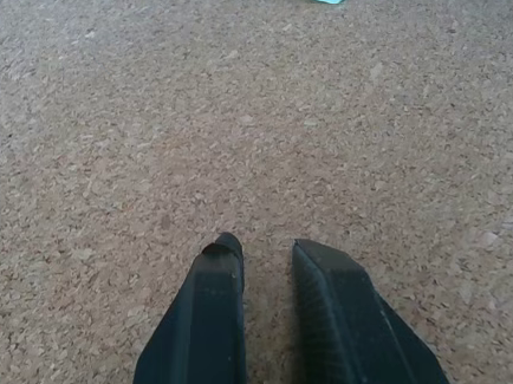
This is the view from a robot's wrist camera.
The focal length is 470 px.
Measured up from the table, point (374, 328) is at 2.3 cm.
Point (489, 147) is 0.0 cm above the table.
